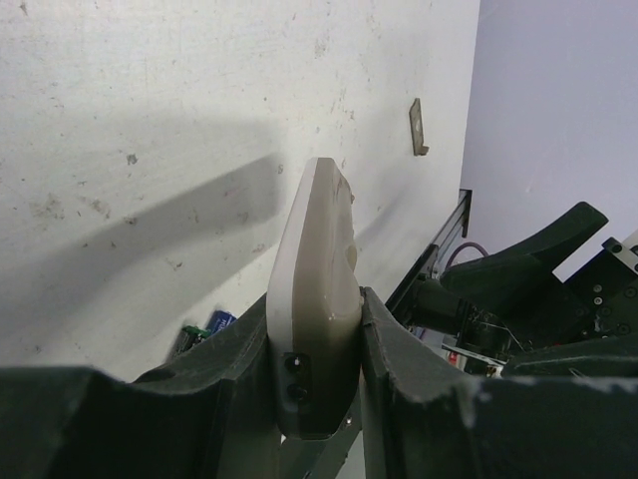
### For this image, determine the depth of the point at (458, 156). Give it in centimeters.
62.5cm

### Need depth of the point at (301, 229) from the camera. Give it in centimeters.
12.3cm

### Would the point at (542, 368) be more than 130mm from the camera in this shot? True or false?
true

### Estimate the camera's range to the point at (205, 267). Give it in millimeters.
201mm

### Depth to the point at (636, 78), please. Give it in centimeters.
56.6cm

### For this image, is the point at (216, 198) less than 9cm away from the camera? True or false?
false

